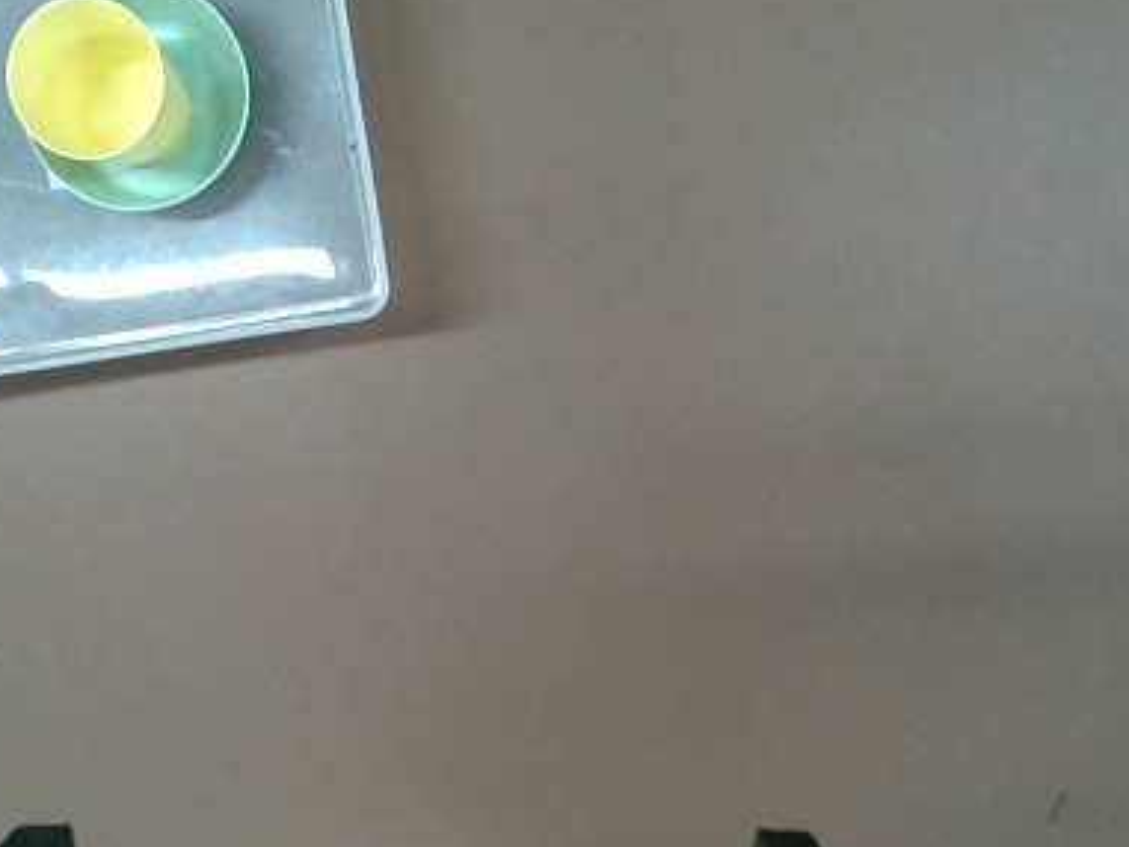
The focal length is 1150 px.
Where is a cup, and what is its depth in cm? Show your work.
Position in the image: (99, 96)
Edges: (44, 3), (136, 165)
Size in the image = sqrt((136 - 44)^2 + (165 - 3)^2) = 186 px
True size ≈ 8.5 cm
Depth = focal length * true size / size in the image = 1150 * 8.5 / 186 = 52.6 cm
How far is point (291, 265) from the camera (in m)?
0.641
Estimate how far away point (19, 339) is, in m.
0.646
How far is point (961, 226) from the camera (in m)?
0.635
